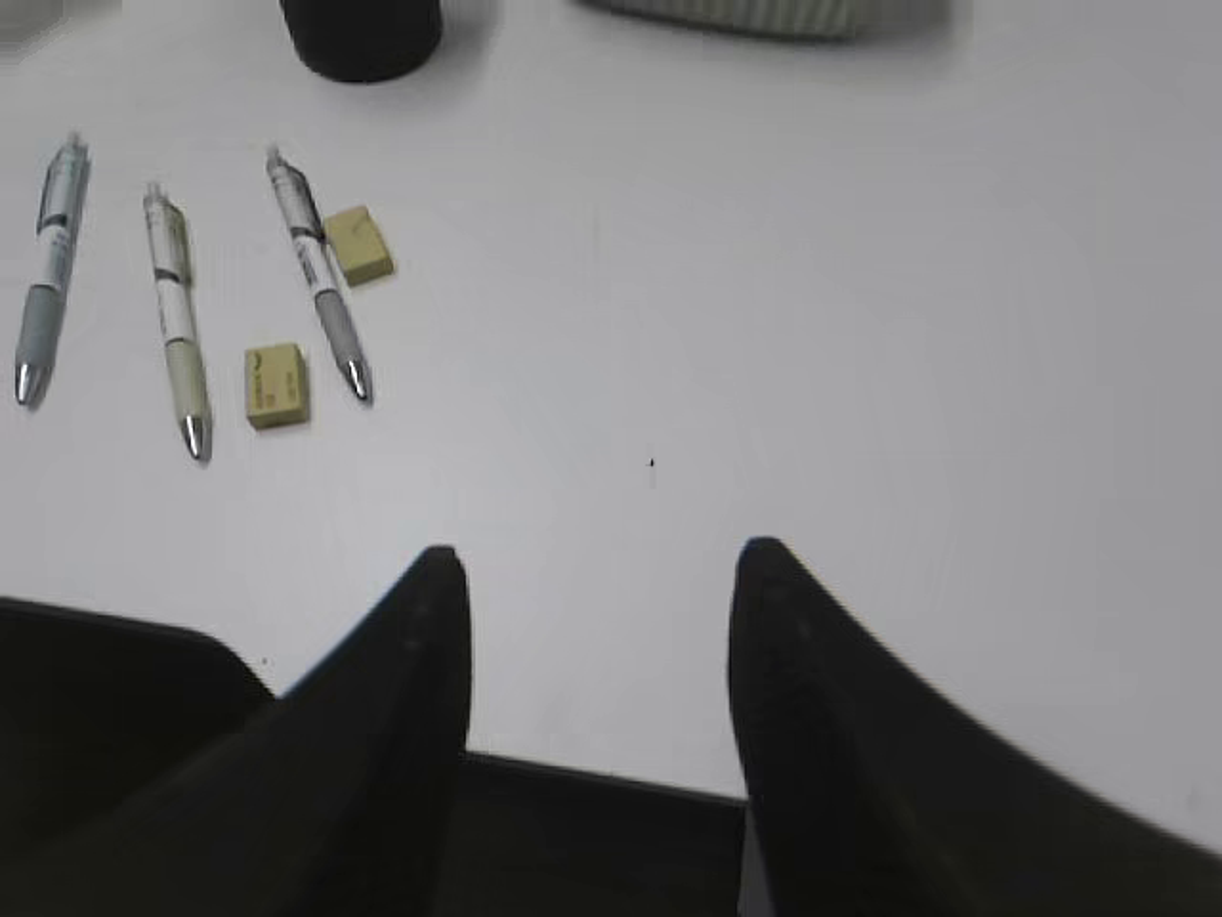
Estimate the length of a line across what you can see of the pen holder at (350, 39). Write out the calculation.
Actual span ≈ 6.7 cm
Edge pixels: (294, 42), (438, 42)
Apparent span = 438 − 294 = 144 px
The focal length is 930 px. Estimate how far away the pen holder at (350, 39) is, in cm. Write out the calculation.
Depth = focal length × actual span / apparent span = 930 × 6.7 / 144 = 43.3 cm
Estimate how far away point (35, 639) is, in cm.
32.5
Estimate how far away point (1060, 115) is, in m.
0.455
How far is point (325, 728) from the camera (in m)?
0.077
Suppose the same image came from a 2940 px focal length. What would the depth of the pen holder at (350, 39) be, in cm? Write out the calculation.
Depth = focal length × actual span / apparent span = 2940 × 6.7 / 144 = 136.8 cm
